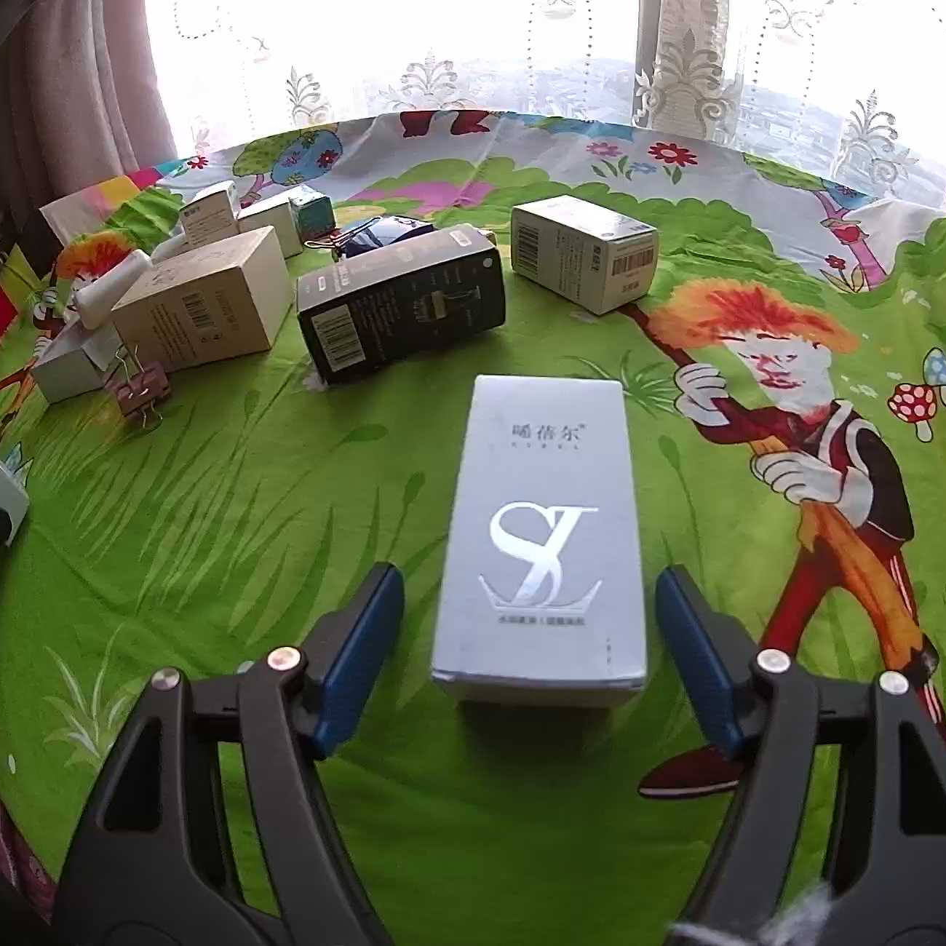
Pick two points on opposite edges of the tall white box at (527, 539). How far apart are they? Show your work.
Physical size ≈ 4.1 cm
Endpoints: (449, 536), (638, 545)
Size in pixels = √((638 − 449)² + (545 − 536)²) = 189 px
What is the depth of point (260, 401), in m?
0.173
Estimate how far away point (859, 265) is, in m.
0.244
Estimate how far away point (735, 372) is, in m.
0.185
